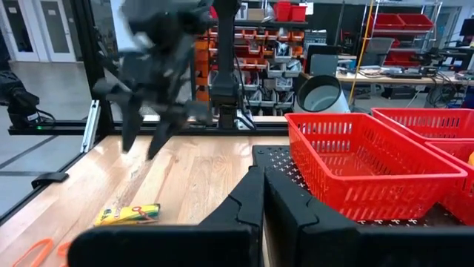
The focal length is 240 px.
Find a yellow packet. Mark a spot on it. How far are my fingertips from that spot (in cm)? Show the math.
Where the fingertips would meet: pixel (260, 175), depth ≈ 10.9 cm
Yellow packet: pixel (137, 214), depth ≈ 38.2 cm
Ahead = object depth - fingertip depth = 38.2 - 10.9 = 27.3 cm
Right of the fingertips ≈ -17.1 cm
Down from the fingertips ≈ 10.9 cm
Total distance = sqrt(ahead^2 + right^2 + down^2) = sqrt(27.3^2 + (-17.1)^2 + 10.9^2) = 34.0 cm
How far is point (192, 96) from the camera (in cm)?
291.2
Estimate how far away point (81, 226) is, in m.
0.383
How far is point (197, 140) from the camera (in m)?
0.698
